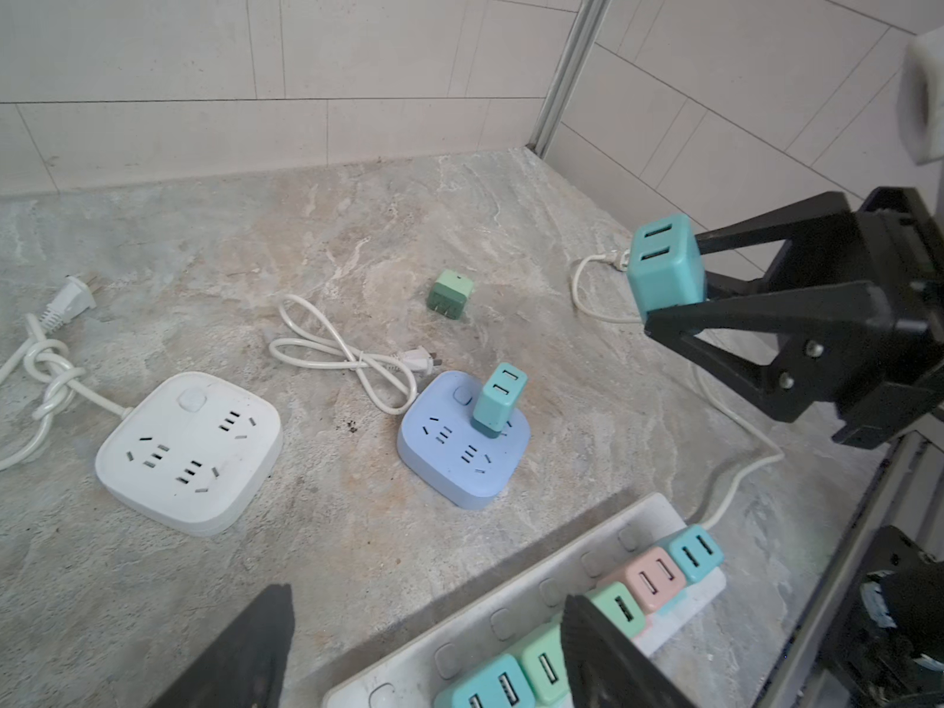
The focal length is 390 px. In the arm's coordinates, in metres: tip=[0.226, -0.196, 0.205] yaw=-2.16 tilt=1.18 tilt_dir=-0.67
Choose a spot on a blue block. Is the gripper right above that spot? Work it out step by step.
Blue block: at (449, 466)
Spot straight below the gripper: (357, 682)
Offset right in the picture ≈ 0.058 m
Offset up in the picture ≈ 0.130 m
Picture right, in the arm's axes = (cos(yaw), sin(yaw)) = (cos(-2.16), sin(-2.16)) = (-0.556, -0.831)
Picture up, in the arm's axes = (-sin(yaw), cos(yaw)) = (0.831, -0.556)
Move = offset right * picture right + offset up * picture up = 0.058 * (-0.556, -0.831) + 0.130 * (0.831, -0.556) = (0.076, -0.120) m
Goal = tip + move = (0.226, -0.196) + (0.076, -0.120) = (0.302, -0.316) m
Distance to move = sqrt(0.076^2 + (-0.120)^2) = 0.142 m
Lined up (within 0.02 m)? 0.142 >= 0.02, so no
